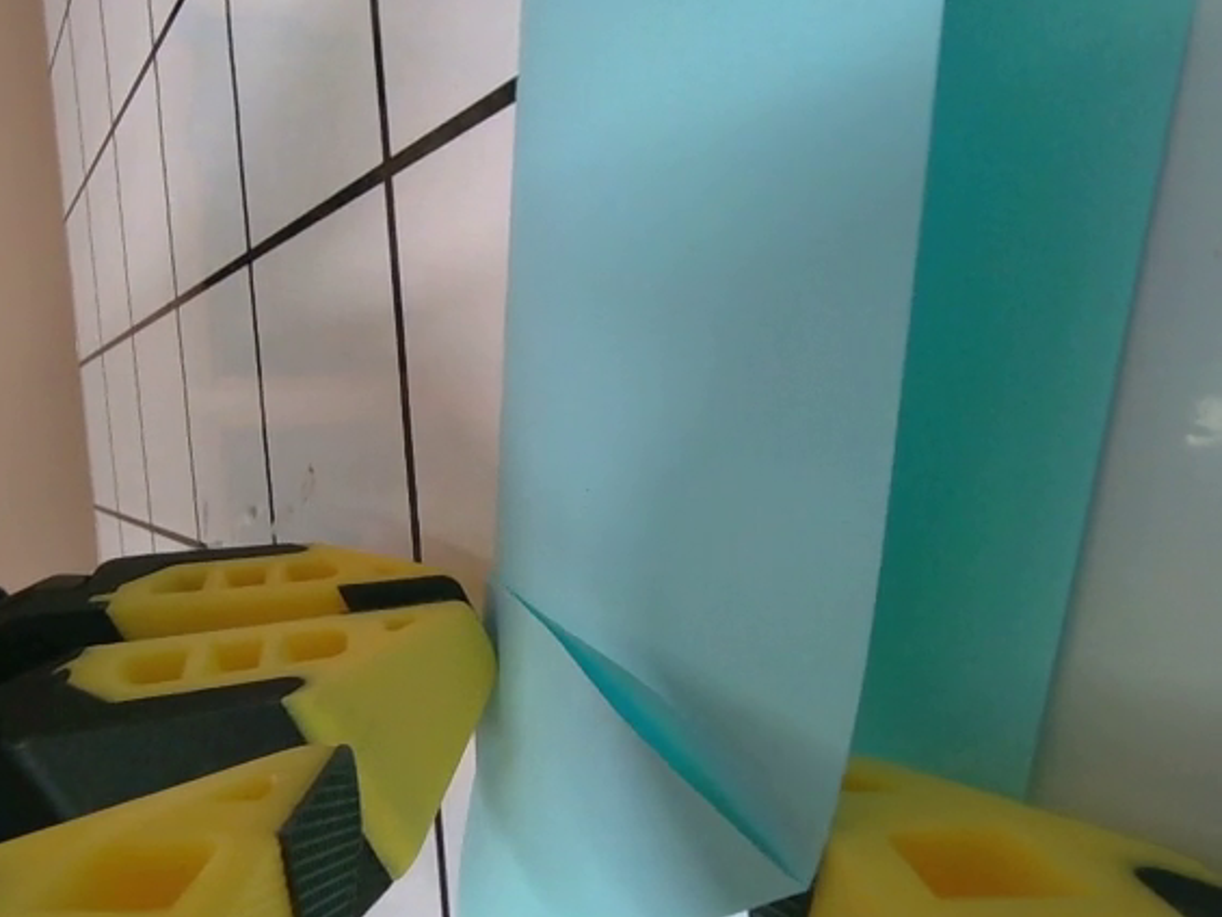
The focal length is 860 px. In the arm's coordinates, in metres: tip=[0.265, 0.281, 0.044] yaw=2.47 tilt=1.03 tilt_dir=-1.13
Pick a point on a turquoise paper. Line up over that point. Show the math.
Turquoise paper: at (1065, 35)
Spot straight below the gripper: (758, 720)
Offset right in the image ≈ 0.037 m
Offset up in the image ≈ 0.073 m
Image right, in the arm's axes = (cos(yaw), sin(yaw)) = (cos(2.47), sin(2.47)) = (-0.783, 0.622)
Image up, in the arm's axes = (-sin(yaw), cos(yaw)) = (-0.622, -0.783)
Move = offset right × image right + offset up × image up = 0.037 × (-0.783, 0.622) + 0.073 × (-0.622, -0.783) = (-0.074, -0.034) m
New position = tip + move = (0.265, 0.281) + (-0.074, -0.034) = (0.191, 0.247) m
Length of the move = √((-0.074)² + (-0.034)²) = 0.081 m
Lined up already (within 0.02 m)? 0.081 ≥ 0.02, so no
